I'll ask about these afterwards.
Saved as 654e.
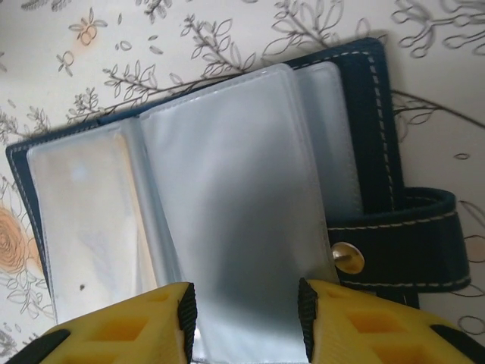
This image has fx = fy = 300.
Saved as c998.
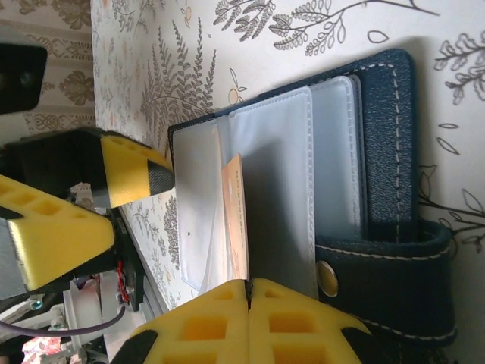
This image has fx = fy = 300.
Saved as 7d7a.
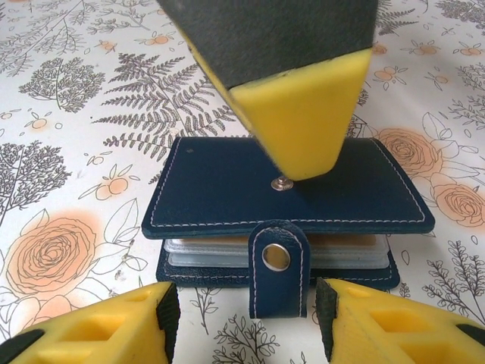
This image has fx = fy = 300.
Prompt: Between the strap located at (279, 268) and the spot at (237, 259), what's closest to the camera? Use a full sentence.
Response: Of the strap located at (279, 268) and the spot at (237, 259), the lower depth value goes to the strap located at (279, 268).

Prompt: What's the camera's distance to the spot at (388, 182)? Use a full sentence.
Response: From the viewpoint of this photo, the spot at (388, 182) is 0.119 meters away.

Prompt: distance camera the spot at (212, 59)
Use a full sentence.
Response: The depth at the spot at (212, 59) is 0.067 meters.

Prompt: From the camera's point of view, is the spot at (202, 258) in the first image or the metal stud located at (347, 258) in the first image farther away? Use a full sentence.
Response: In terms of distance to the camera, between the metal stud located at (347, 258) in the first image and the spot at (202, 258) in the first image the larger belongs to the spot at (202, 258) in the first image.

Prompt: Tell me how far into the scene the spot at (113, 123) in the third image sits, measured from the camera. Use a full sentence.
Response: Looking through the camera, the spot at (113, 123) in the third image is about 0.189 meters away.

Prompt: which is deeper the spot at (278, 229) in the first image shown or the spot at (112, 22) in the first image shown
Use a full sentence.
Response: Seen from the camera, of the spot at (278, 229) in the first image shown and the spot at (112, 22) in the first image shown the further one is the spot at (112, 22) in the first image shown.

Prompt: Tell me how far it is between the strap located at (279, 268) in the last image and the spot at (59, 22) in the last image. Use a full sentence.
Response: The 3D distance between the strap located at (279, 268) in the last image and the spot at (59, 22) in the last image comes to 0.311 meters.

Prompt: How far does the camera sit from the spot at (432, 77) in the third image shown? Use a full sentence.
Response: The spot at (432, 77) in the third image shown sits 0.220 meters from the camera.

